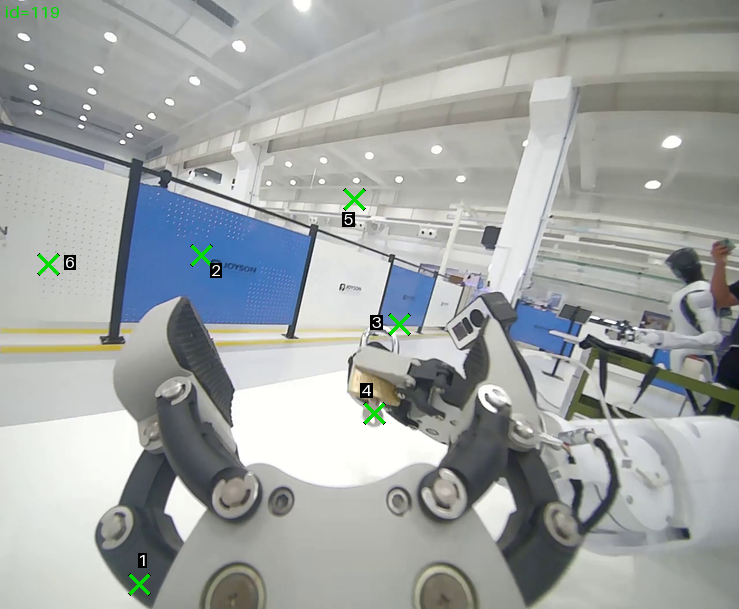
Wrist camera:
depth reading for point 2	2.0 m
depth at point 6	1.4 m
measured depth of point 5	8.7 m
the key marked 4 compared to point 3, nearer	The key marked 4
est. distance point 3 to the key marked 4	4.0 m
